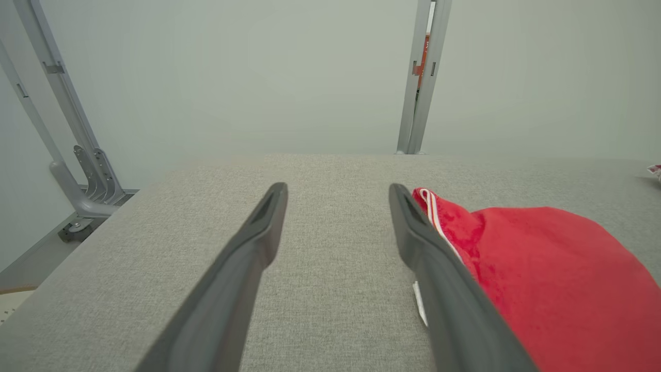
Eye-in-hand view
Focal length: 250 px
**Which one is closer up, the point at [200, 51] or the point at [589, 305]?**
The point at [589, 305].

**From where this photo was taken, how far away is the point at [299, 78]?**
68.9 cm.

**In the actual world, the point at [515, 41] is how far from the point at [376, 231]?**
67.8 cm.

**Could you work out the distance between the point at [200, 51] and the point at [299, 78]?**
26.8 cm.

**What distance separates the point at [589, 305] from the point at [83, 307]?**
43.0 cm.

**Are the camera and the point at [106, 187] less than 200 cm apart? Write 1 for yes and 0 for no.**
1

